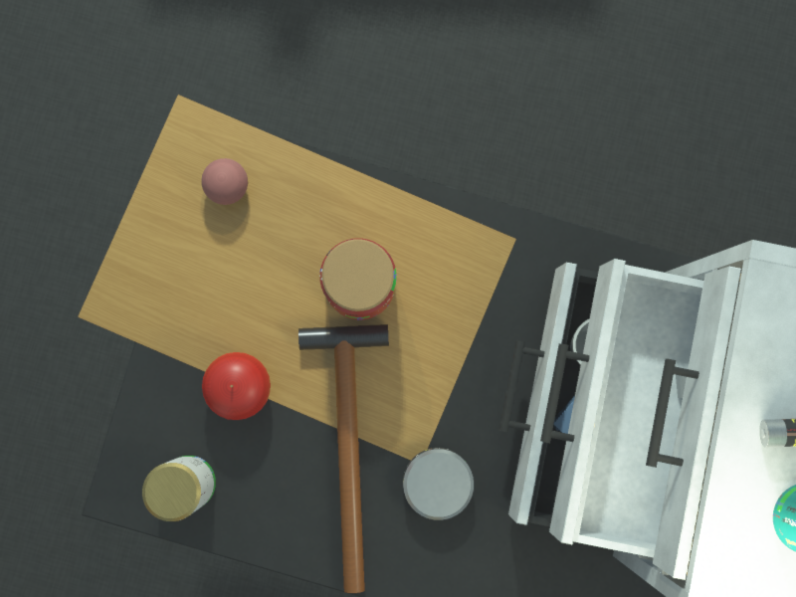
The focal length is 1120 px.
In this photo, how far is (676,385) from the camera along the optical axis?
1.27 m

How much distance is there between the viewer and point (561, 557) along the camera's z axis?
1382 millimetres

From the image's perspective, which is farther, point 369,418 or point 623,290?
point 369,418

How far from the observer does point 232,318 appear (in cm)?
139.6

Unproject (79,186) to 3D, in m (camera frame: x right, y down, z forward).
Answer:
(-0.599, -0.210, 2.107)

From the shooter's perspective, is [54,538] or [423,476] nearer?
[423,476]

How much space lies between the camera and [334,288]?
1260 millimetres

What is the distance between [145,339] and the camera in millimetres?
1392

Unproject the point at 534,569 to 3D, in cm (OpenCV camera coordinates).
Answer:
(16.8, 33.3, 138.0)

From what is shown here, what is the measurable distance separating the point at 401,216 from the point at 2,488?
1.08 meters

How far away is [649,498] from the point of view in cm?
126.4

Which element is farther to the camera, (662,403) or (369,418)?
(369,418)

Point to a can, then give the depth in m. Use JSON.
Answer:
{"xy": [178, 488], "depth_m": 1.260}

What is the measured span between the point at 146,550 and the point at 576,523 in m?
1.11

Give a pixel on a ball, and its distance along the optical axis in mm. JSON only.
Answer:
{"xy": [224, 181], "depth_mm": 1351}

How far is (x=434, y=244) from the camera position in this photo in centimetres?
140.6

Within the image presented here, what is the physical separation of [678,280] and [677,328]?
85mm

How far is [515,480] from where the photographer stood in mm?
1361

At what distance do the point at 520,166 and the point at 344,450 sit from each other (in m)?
0.93
